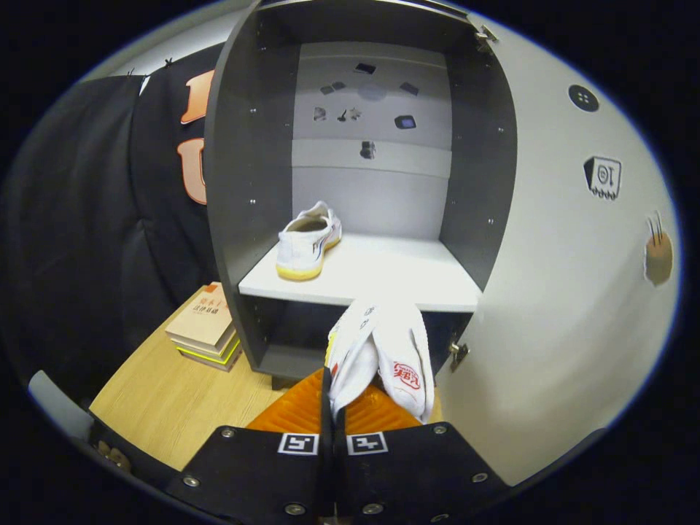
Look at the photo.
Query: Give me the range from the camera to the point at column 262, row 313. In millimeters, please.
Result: 378 mm
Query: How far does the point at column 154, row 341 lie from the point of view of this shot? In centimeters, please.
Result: 47.2 cm
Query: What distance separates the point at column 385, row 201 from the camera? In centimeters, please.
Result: 48.9 cm
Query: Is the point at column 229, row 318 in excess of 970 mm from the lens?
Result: no
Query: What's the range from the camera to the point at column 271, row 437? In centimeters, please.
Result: 5.8 cm
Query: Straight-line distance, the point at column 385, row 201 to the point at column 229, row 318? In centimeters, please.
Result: 45.3 cm
